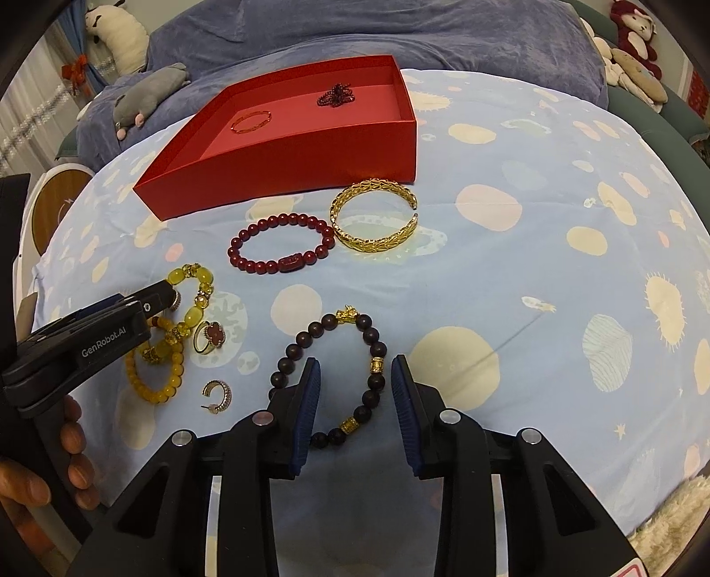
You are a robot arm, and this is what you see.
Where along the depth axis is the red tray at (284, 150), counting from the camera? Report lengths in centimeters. 15.8 centimeters
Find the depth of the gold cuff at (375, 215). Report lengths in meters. 0.172 meters
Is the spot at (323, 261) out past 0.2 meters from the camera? nope
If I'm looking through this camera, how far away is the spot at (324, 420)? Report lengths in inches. 4.7 inches
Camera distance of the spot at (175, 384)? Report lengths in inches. 5.3 inches
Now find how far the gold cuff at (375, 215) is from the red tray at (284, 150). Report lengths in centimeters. 7.5 centimeters
